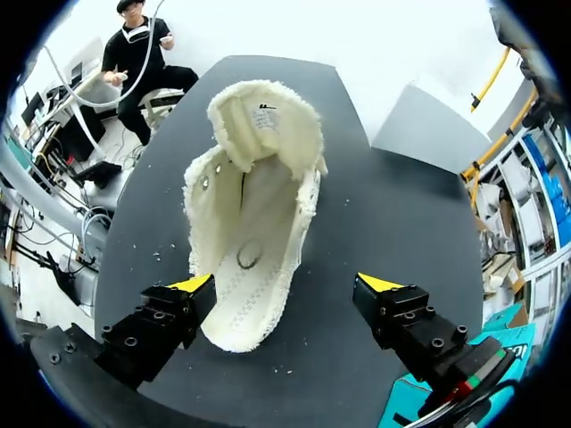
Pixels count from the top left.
Depth reading at the spot at pixel (440, 215)? (in millimeters)
253 mm
Using depth, how far is the spot at pixel (235, 196) from the shoe at (254, 232)? (in millimeters)
42 mm
what is distance of the shoe at (254, 232) to the camera
(in millimeters)
195 mm
What distance separates the spot at pixel (395, 142) from the camera? (in millimeters)
276 mm
From where the camera sits, does the spot at pixel (186, 146) lie nearer than the spot at pixel (314, 270)?
No
